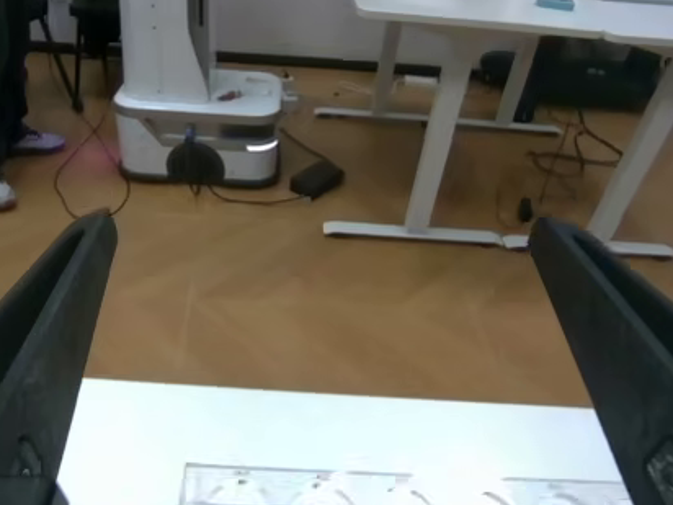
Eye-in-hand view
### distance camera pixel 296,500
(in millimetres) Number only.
296

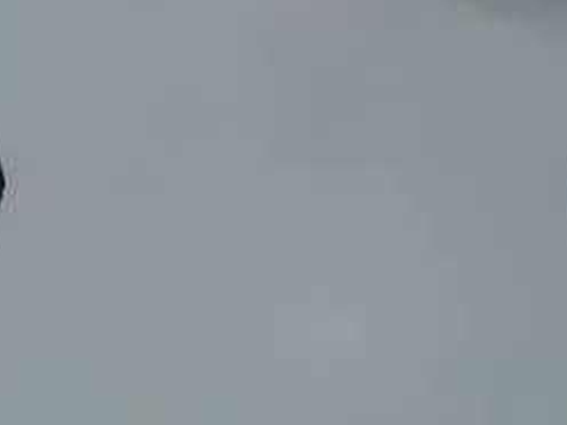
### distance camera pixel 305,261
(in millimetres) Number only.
298

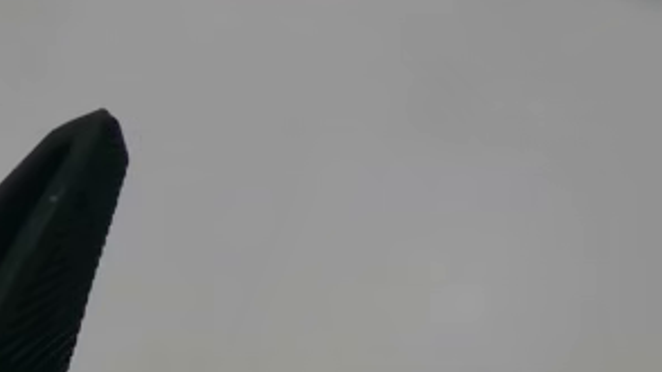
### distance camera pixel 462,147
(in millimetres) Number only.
330

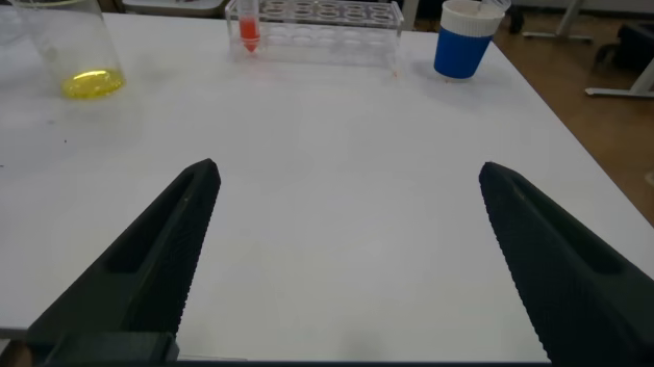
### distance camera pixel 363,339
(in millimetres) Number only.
219

